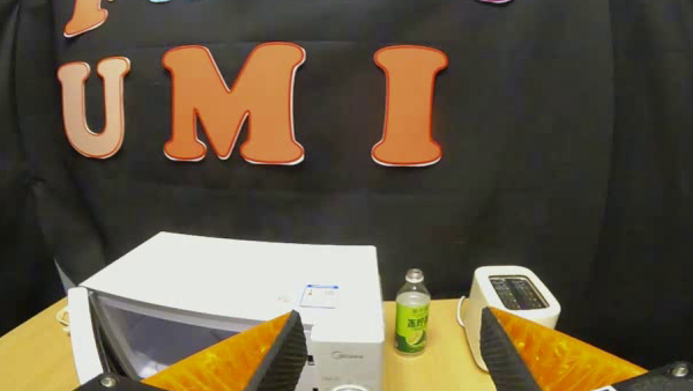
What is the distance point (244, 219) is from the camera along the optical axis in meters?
0.897

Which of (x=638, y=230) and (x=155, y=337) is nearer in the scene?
(x=155, y=337)

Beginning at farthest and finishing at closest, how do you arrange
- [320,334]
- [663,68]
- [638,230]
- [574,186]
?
[574,186]
[638,230]
[663,68]
[320,334]

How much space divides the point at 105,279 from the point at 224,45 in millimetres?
629

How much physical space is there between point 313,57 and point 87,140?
2.403 feet

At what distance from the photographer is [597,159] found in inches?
32.89

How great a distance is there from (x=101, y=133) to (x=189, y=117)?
0.328m

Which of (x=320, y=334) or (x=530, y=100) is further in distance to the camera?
(x=530, y=100)

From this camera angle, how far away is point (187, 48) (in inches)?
30.40

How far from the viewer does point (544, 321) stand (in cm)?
49.7

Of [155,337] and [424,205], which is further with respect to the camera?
[424,205]

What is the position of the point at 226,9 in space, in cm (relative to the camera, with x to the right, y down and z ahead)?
(-30.7, -49.3, 75.3)

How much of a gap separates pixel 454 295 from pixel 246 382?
36.95 inches

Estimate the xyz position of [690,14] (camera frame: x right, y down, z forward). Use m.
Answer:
(0.808, -0.458, 0.472)

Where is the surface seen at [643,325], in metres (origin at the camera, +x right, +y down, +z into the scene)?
(0.738, 0.422, 0.664)

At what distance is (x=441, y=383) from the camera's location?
535 mm

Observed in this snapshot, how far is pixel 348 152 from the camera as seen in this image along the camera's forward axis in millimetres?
844

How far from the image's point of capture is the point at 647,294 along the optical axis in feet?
2.209

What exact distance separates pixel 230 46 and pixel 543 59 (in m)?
0.783

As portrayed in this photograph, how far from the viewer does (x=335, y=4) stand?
2.430 ft

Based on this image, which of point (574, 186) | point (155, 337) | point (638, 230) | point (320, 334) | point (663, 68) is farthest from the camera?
point (574, 186)

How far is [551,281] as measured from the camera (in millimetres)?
935

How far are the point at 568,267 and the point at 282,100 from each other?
3.106 ft
